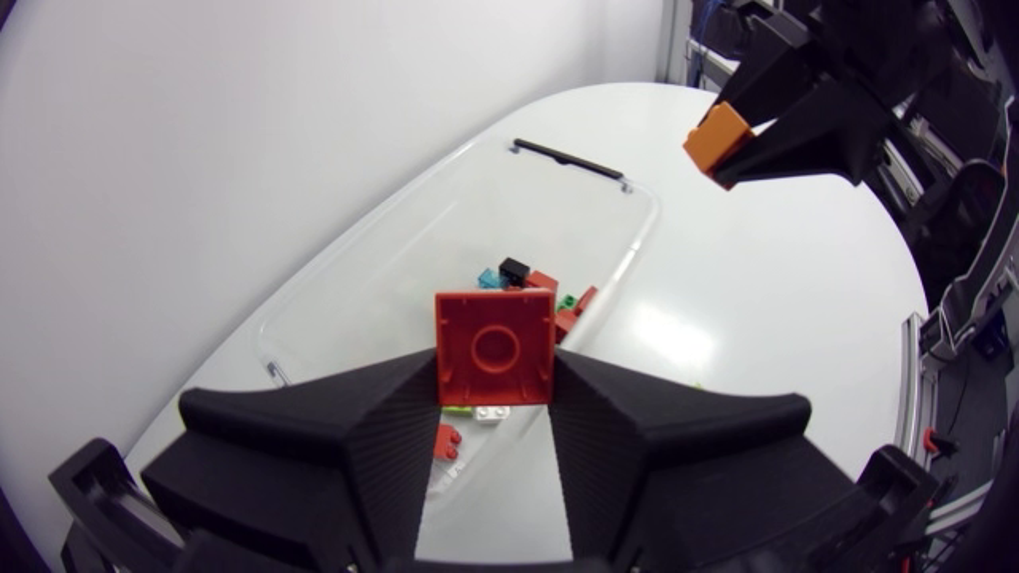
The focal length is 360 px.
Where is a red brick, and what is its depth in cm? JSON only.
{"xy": [495, 346], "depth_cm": 9.2}
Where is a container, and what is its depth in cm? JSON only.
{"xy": [398, 253], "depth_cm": 30.0}
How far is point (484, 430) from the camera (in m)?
0.324
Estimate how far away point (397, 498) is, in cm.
5.8
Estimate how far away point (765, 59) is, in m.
0.115
